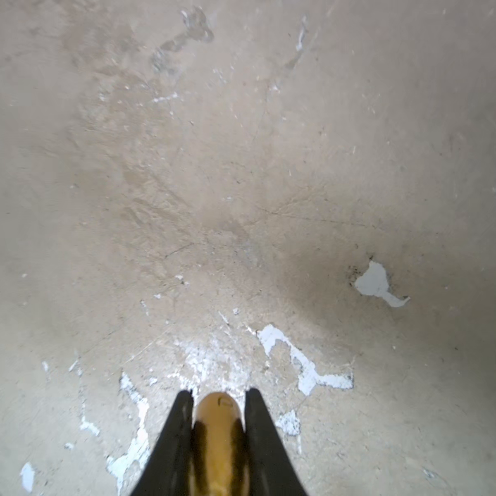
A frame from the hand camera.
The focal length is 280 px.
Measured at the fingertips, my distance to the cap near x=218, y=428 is 0.7 inches.
